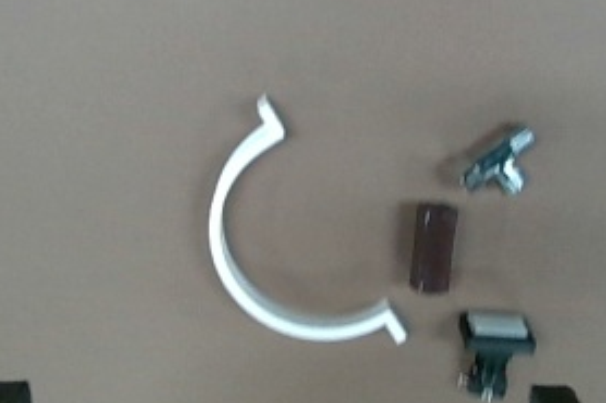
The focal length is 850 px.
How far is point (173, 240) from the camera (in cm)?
60.6
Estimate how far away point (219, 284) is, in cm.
61.3
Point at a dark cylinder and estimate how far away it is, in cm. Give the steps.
Location: (437, 218)
Edges: (429, 293), (437, 204)
Span in pixels = sqrt((437 - 429)^2 + (293 - 204)^2) = 89 px
True span: about 6.4 cm
Depth = focal length * true span / span in pixels = 850 * 6.4 / 89 = 61.1 cm
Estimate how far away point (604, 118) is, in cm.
60.5
